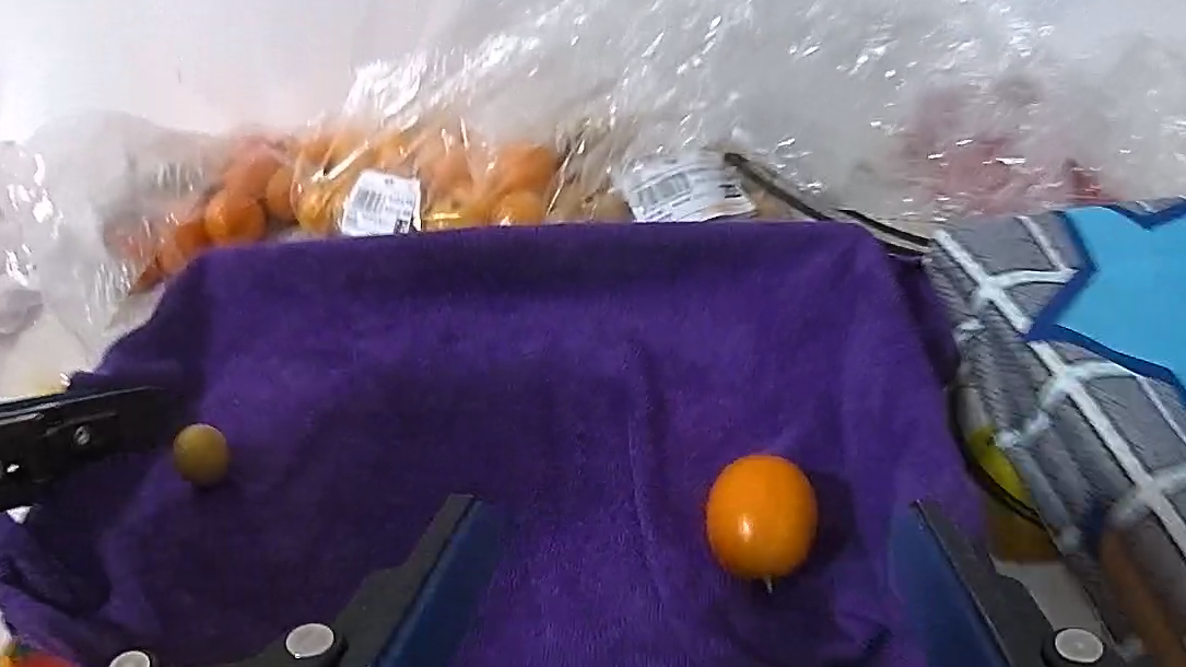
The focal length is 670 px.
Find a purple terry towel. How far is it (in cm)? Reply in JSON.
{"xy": [573, 376], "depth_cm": 25.3}
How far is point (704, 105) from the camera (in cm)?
32.1
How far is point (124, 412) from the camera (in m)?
0.147
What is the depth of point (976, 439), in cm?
23.0
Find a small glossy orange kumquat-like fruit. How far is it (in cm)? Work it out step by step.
Position in the image: (761, 516)
Endpoints: (762, 455), (762, 581)
Apparent span = 581 − 455 = 126 px
Physical span ≈ 3.5 cm
Depth = focal length × physical span / apparent span = 670 × 3.5 / 126 = 18.6 cm
